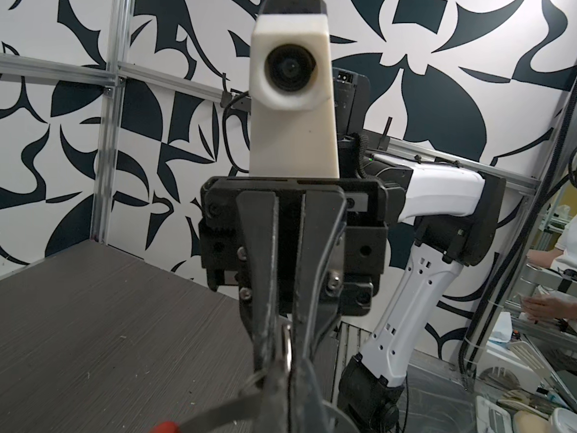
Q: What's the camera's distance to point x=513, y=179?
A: 67.8 cm.
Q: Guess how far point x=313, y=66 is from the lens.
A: 13.7 cm.
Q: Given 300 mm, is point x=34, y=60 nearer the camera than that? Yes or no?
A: No.
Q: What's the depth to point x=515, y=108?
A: 66.0 cm.
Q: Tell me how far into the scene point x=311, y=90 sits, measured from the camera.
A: 14.5 cm.
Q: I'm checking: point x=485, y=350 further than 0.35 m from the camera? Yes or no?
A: Yes.
